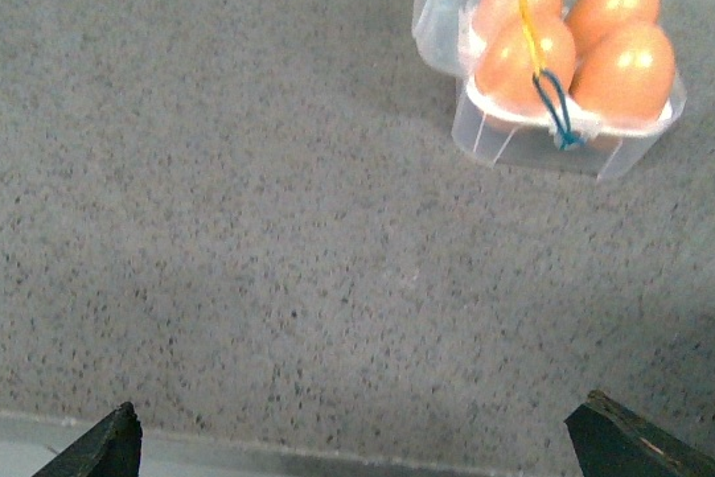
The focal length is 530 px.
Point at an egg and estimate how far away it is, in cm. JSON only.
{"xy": [624, 78], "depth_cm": 22.8}
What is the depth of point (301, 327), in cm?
21.6
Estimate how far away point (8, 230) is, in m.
0.24
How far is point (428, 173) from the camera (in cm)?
26.1
